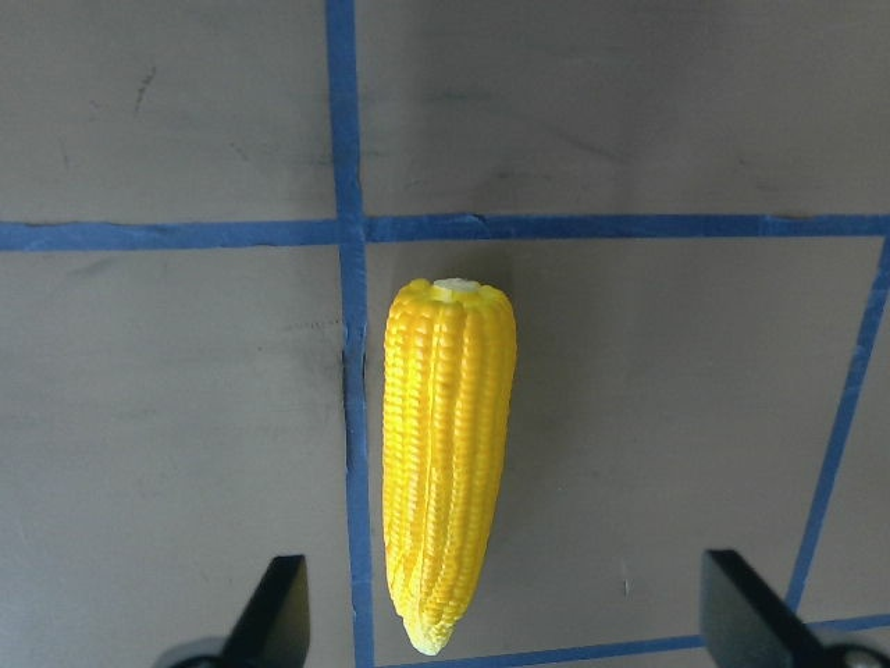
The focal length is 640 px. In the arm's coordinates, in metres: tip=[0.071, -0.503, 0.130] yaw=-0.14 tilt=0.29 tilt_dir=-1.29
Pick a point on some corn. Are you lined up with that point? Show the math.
Corn: pixel (449, 348)
Spot straight below the gripper: (455, 413)
Offset right in the picture ≈ -0.003 m
Offset up in the picture ≈ 0.026 m
Picture right, in the arm's axes = (cos(yaw), sin(yaw)) = (cos(-0.14), sin(-0.14)) = (0.990, -0.140)
Picture up, in the arm's axes = (-sin(yaw), cos(yaw)) = (0.140, 0.990)
Move = offset right × picture right + offset up × picture up = -0.003 × (0.990, -0.140) + 0.026 × (0.140, 0.990) = (0.001, 0.026) m
Goal = tip + move = (0.071, -0.503) + (0.001, 0.026) = (0.072, -0.477) m
Distance to move = √(0.001² + 0.026²) = 0.026 m
Lined up (within 0.02 m)? 0.026 ≥ 0.02, so no
